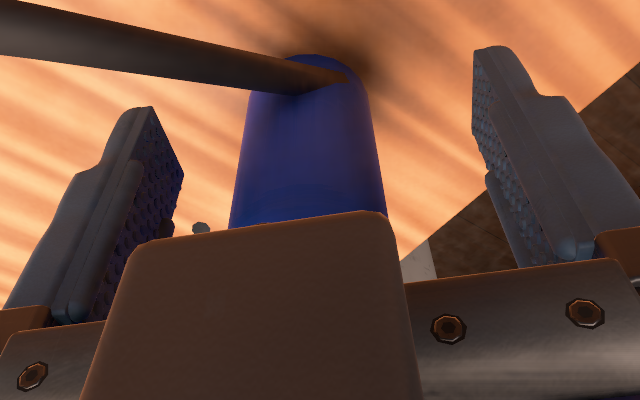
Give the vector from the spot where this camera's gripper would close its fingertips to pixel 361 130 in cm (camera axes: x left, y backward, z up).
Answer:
(-1.5, -1.1, -0.3)

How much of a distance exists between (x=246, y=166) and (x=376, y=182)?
4.0 cm

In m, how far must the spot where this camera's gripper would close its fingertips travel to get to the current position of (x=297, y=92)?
0.017

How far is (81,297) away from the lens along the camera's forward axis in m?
0.100

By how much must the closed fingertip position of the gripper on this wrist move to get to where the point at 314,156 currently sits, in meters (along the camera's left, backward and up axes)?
(0.000, 0.011, -0.013)

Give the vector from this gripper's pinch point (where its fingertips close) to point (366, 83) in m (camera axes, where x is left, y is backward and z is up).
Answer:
(-0.020, -0.046, 0.021)

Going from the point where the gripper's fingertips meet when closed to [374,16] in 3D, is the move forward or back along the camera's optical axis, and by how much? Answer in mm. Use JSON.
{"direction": "forward", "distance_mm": 27}

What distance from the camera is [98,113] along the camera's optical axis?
0.686 ft

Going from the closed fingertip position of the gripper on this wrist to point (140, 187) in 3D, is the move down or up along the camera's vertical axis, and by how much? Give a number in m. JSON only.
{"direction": "down", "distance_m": 0.022}

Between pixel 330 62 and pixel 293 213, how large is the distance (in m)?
0.082

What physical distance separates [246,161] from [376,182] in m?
0.041

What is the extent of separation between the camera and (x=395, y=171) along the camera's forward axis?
0.233m

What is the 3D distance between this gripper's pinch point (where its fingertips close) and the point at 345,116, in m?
0.014

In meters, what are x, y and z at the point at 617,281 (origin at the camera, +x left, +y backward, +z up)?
(-0.041, -0.069, -0.011)

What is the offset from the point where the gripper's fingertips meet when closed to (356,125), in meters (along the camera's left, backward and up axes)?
(-0.013, -0.010, -0.001)

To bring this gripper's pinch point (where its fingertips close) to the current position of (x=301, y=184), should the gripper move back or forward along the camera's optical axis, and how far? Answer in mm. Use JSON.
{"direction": "back", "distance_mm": 20}

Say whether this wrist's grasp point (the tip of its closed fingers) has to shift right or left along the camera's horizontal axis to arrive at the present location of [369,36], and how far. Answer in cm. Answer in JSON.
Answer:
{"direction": "right", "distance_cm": 2.0}

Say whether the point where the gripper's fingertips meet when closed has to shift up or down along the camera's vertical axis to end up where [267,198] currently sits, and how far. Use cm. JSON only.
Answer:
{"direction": "down", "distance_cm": 2.5}

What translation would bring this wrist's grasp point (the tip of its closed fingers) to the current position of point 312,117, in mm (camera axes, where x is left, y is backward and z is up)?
(1, -4, 0)

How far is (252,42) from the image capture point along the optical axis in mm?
189
